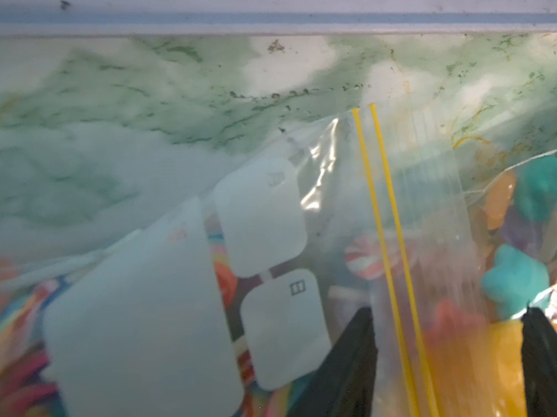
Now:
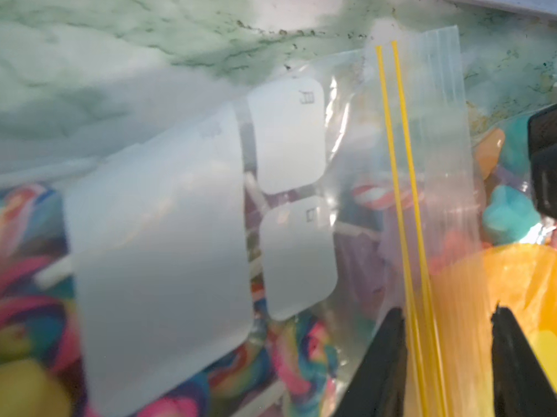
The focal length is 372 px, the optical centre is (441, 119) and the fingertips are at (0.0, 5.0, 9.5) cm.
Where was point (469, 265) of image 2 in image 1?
[466, 339]
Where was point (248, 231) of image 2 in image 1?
[228, 313]
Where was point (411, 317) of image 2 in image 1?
[406, 388]
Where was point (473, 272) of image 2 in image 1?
[471, 346]
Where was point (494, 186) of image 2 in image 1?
[497, 247]
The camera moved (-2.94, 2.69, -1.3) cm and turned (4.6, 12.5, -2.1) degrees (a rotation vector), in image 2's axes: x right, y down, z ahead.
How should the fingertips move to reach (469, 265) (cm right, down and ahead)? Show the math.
Same point in image 1: (466, 339)
Lens distortion: small
Corrected for the turn = (466, 339) rotated by (-4.6, -12.5, 2.1) degrees = (374, 384)
Parallax in y = 384 - 265 = 119 px
Pixels from centre = 384 - 119 = 265 px
Depth = (focal length · move down - pixels from centre · move ahead) / parallax = (372 · 2.69 - 265 · (-1.3)) / 119 = (1000.68 - (-344.5)) / 119 = 1345.18 / 119 = 11.3 cm
Right of the camera ≈ 0.8 cm
Down from the camera ≈ 4.2 cm
Offset = (right, down, depth) - fingertips = (0.8, 4.2, 11.3) - (0.0, 5.0, 9.5) = (0.8, -0.8, 1.8) cm
Between the fingers? no
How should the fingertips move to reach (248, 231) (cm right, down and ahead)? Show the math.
Same point in image 1: (228, 313)
Lens distortion: small
Corrected for the turn = (228, 313) rotated by (-4.6, -12.5, 2.1) degrees = (76, 382)
Parallax in x = 76 - 248 = -172 px
Pixels from centre = 76 - 441 = -365 px
Depth = (focal length · move right - pixels from centre · move ahead) / parallax = (372 · (-2.94) - (-365) · (-1.3)) / (-172) = (-1093.68 - 474.5) / (-172) = -1568.18 / (-172) = 9.1 cm
Right of the camera = (x - centre x) · depth / focal length = (248 - 441) · 9.1 / 372 = -4.7 cm
Down from the camera = (y - centre y) · depth / focal length = (231 - 119) · 9.1 / 372 = 2.7 cm
Offset = (right, down, depth) - fingertips = (-4.7, 2.7, 9.1) - (0.0, 5.0, 9.5) = (-4.7, -2.3, -0.4) cm
Between the fingers? no
